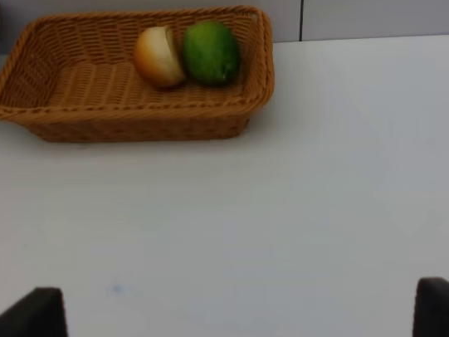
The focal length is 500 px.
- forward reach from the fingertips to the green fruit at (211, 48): 44 centimeters
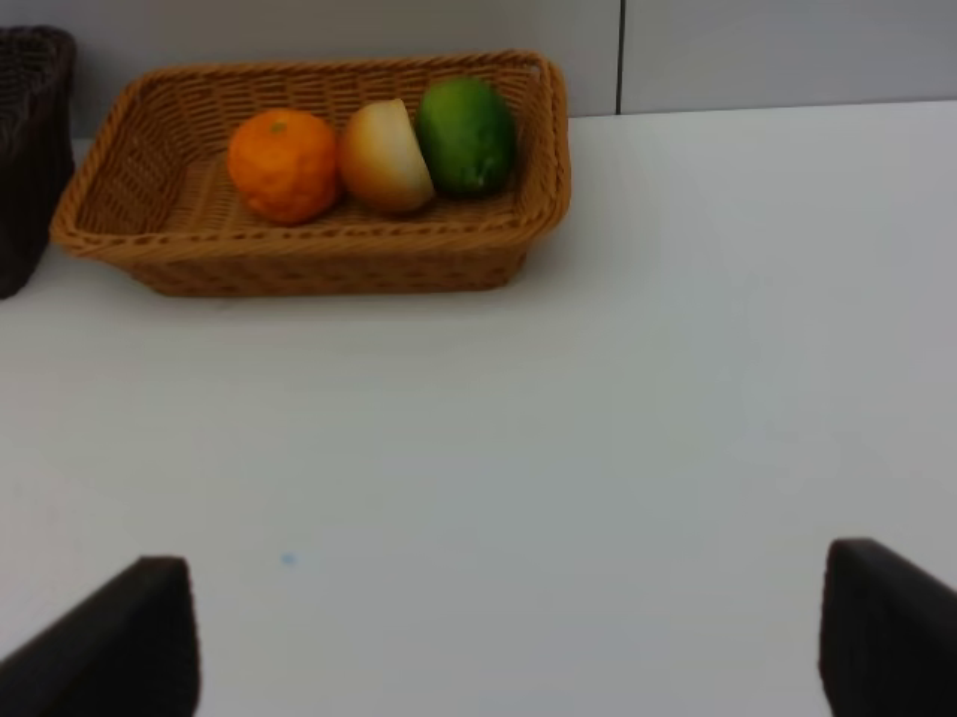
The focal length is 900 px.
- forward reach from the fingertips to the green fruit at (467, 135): 43 centimeters
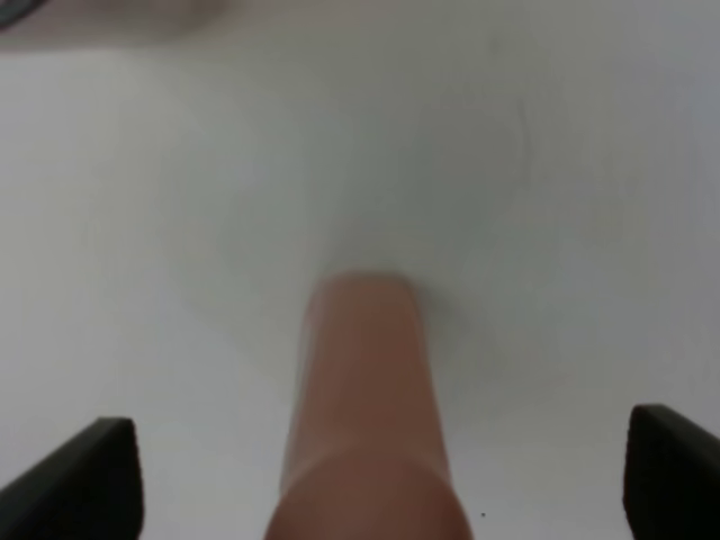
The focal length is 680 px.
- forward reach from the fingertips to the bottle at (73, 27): 6 centimeters
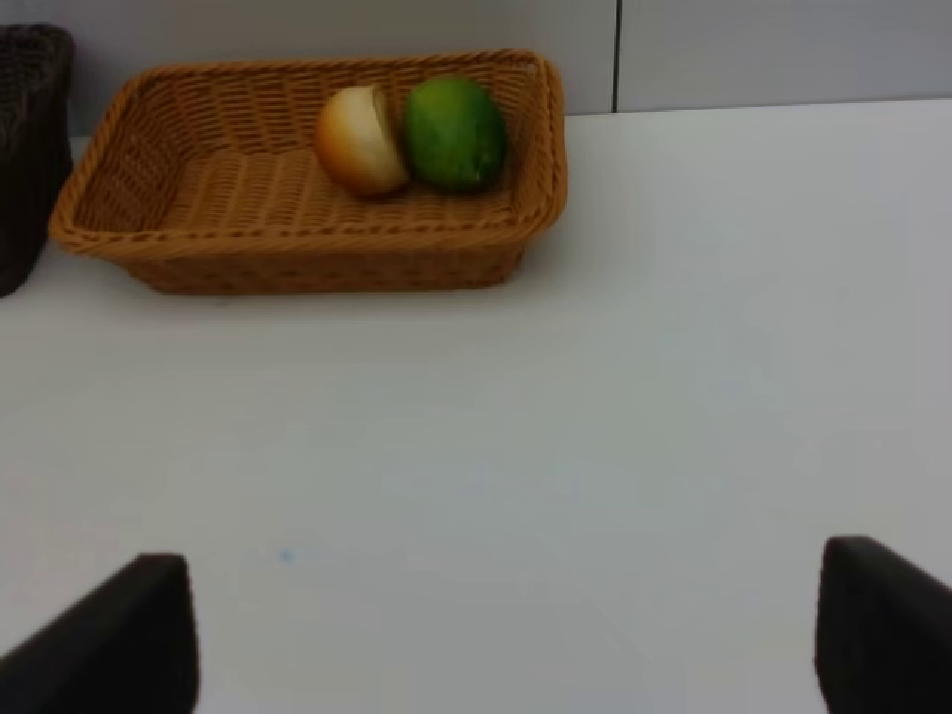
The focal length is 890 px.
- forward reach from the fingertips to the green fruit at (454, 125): 44 centimeters
